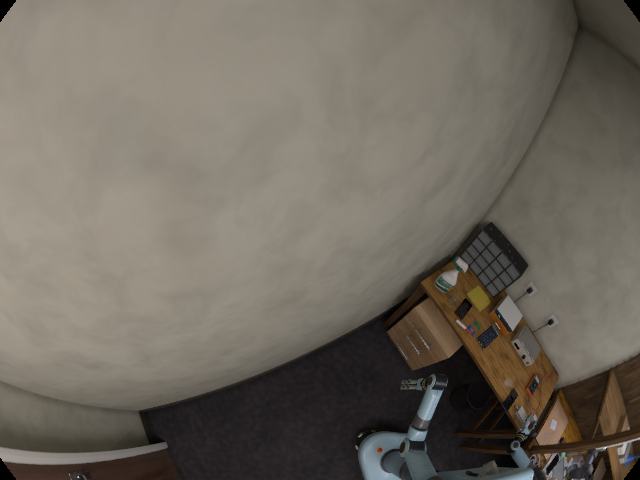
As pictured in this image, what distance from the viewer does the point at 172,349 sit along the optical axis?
0.576 metres

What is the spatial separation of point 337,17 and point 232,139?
0.197 m

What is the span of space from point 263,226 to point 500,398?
1.535 meters

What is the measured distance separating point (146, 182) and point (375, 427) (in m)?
1.998

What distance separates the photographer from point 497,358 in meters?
0.985

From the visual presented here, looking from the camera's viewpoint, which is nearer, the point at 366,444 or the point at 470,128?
the point at 470,128

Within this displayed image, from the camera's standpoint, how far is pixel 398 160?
0.440 meters

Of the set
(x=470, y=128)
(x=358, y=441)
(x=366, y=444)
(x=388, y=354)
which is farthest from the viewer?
(x=388, y=354)

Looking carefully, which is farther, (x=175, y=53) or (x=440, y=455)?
(x=440, y=455)

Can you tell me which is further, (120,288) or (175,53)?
(120,288)

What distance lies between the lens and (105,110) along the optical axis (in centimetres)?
13.7

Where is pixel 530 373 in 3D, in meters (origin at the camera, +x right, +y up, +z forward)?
(1.374, -0.872, 0.893)

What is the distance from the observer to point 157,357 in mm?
570

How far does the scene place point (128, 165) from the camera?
0.642 feet

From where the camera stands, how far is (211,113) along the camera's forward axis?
0.213 m

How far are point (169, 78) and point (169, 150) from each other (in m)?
0.085

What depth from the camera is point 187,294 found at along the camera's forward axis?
0.425 m

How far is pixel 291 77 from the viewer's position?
0.224 m

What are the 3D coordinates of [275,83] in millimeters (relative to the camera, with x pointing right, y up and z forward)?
(-51, 179, 222)

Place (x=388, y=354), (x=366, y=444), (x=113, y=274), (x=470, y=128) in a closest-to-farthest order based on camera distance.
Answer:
(x=113, y=274)
(x=470, y=128)
(x=366, y=444)
(x=388, y=354)

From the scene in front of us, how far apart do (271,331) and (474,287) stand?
1.293m

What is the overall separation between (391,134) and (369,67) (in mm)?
143

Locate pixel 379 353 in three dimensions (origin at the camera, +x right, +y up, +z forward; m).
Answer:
(0.499, -0.951, 1.753)
